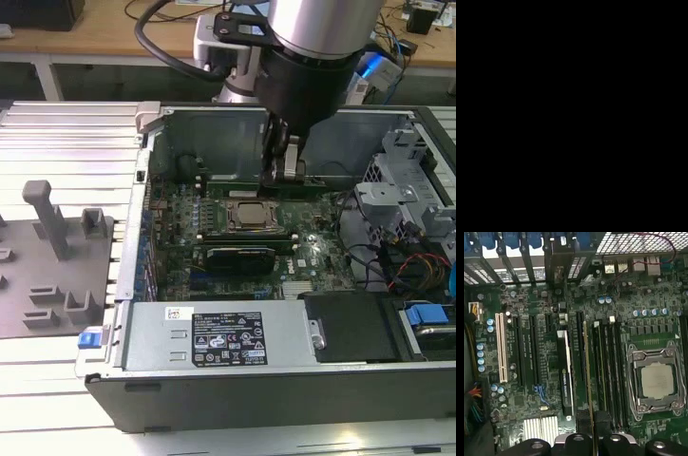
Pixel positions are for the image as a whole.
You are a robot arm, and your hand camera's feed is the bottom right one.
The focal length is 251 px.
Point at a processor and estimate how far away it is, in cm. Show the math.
Position in the image: (657, 381)
Endpoints: (655, 363), (659, 398)
Size in pixels = sqrt((659 - 655)^2 + (398 - 363)^2) = 35 px
Real size ≈ 4.8 cm
Depth = focal length * real size / size in pixels = 251 * 4.8 / 35 = 34.4 cm
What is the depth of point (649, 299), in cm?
34.5
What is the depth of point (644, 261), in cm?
32.0
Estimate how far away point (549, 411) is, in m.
0.32
